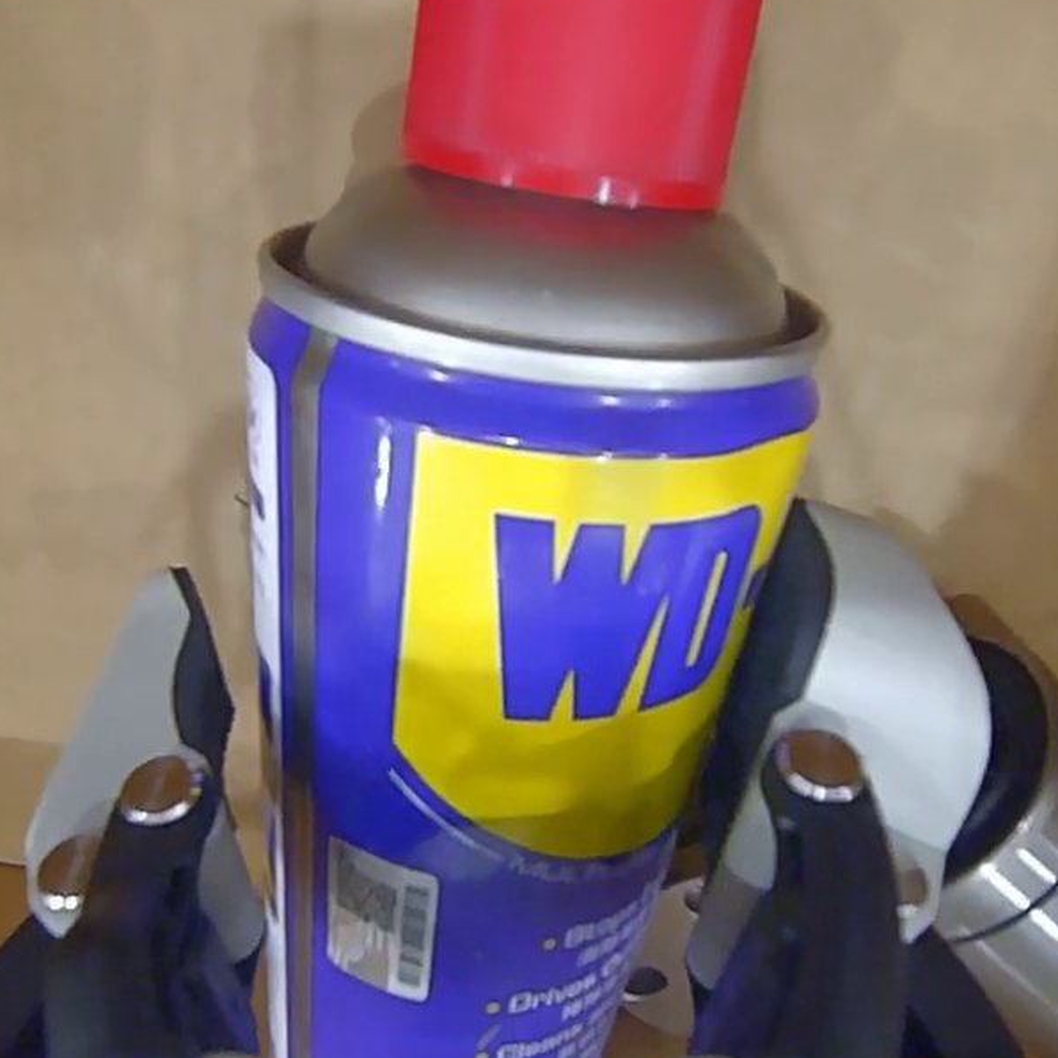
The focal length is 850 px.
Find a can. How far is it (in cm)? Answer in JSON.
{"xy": [510, 558], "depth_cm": 7.8}
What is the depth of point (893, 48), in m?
0.11
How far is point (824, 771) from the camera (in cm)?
8.3
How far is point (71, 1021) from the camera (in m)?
0.07
